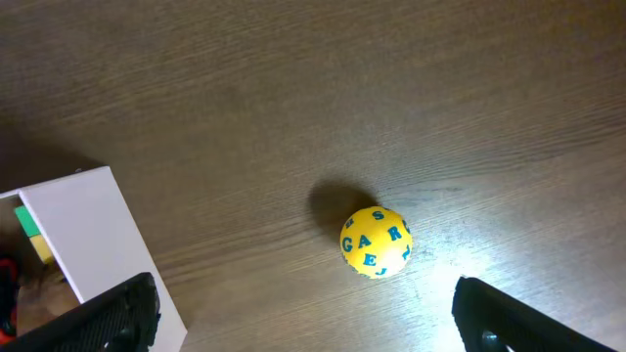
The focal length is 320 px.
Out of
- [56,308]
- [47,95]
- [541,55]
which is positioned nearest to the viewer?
[56,308]

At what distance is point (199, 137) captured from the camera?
29.6 cm

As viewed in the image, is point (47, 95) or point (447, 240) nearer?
point (47, 95)

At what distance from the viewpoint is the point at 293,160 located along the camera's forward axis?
1.013ft

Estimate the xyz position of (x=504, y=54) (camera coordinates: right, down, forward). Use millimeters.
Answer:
(194, -121, 314)

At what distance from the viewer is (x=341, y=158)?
1.028ft

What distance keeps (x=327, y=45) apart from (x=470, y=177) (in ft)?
0.655

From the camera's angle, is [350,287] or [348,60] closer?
[348,60]

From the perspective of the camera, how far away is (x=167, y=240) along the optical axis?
0.308 m

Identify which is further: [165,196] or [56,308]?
[165,196]

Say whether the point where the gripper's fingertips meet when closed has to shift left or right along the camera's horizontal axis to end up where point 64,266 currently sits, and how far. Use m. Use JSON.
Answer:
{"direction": "left", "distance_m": 0.168}

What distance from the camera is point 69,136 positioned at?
0.284 metres

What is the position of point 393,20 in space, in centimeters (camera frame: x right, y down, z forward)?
(7.9, -14.6, 29.8)

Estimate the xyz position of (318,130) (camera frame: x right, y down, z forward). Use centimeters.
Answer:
(0.8, -4.3, 30.7)

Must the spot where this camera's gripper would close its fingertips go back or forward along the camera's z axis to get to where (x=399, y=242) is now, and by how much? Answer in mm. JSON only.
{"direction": "forward", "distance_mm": 172}

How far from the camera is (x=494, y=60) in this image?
0.314 metres

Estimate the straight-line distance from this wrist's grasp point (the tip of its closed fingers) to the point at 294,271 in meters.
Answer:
0.242

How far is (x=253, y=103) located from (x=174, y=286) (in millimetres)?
199

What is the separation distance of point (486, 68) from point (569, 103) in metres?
0.102

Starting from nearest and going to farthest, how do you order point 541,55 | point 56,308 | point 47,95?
point 56,308
point 47,95
point 541,55

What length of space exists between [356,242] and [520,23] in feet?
0.887

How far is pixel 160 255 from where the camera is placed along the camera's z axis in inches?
12.20

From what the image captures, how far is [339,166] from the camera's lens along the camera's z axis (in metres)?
0.315

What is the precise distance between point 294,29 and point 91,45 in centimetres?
17.9

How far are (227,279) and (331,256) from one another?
0.354 feet

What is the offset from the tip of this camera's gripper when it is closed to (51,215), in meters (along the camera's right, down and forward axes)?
(-0.181, -0.006, 0.125)

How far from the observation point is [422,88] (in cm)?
31.1
